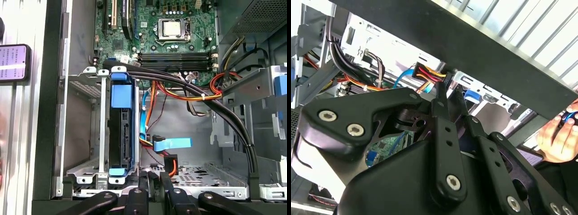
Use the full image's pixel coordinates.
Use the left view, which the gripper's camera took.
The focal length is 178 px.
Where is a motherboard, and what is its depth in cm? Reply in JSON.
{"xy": [179, 40], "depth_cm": 34.8}
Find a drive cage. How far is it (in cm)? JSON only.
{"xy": [85, 172], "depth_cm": 20.2}
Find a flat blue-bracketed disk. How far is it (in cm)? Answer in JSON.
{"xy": [120, 130], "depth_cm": 19.8}
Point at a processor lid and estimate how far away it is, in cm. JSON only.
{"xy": [172, 29], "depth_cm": 35.0}
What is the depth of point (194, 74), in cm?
33.5
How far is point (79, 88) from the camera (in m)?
0.266
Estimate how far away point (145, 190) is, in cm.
11.1
